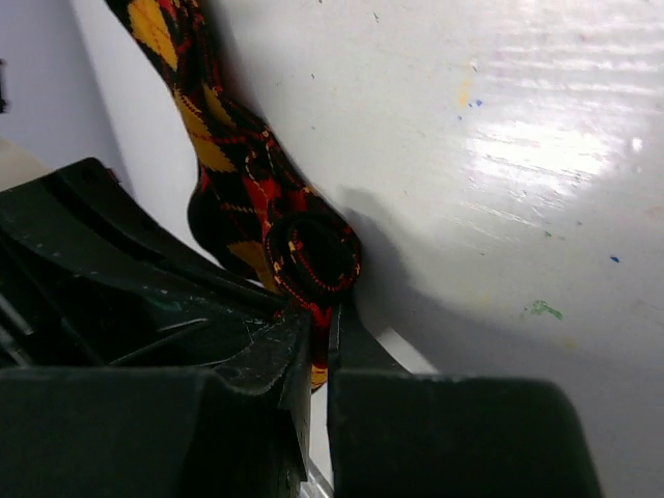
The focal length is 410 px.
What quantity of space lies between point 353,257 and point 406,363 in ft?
0.143

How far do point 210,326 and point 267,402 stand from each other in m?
0.124

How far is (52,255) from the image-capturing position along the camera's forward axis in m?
0.146

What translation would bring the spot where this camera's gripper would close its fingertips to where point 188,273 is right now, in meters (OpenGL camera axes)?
(-0.056, 0.008, -0.014)

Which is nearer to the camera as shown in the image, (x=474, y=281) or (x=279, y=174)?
(x=474, y=281)

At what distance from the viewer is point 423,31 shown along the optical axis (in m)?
0.091

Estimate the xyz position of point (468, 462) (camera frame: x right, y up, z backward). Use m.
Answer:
(0.009, -0.016, -0.029)

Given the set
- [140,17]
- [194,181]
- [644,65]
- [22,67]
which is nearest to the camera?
[644,65]

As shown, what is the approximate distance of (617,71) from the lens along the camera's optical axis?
6.4 centimetres

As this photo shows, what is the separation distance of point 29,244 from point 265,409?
0.144m

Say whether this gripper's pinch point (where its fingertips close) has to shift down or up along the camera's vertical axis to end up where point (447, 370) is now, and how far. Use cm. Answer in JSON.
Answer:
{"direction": "down", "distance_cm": 2.0}

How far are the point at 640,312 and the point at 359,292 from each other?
9.3 cm

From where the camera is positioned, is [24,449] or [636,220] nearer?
[24,449]

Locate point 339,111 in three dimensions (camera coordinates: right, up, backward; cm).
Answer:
(0.0, 4.2, -12.6)

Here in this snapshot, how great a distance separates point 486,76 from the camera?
0.083 meters

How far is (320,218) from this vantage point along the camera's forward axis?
13.8 centimetres

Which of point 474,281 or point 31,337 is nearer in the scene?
point 474,281

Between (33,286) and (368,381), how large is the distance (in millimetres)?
172

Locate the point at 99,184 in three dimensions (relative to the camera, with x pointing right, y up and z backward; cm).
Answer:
(-10.4, 2.7, -17.4)

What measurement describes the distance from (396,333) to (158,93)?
0.832 ft

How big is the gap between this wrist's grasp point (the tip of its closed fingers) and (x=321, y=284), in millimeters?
20

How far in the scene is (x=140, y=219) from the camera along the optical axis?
176 millimetres

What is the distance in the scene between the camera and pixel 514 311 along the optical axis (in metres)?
0.098

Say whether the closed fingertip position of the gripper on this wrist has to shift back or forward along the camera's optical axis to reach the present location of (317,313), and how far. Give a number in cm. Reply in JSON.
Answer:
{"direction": "back", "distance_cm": 2.9}

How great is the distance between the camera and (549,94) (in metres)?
0.074

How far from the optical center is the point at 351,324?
0.106 metres

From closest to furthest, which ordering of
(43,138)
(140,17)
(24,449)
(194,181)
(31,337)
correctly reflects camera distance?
(24,449) < (31,337) < (140,17) < (194,181) < (43,138)
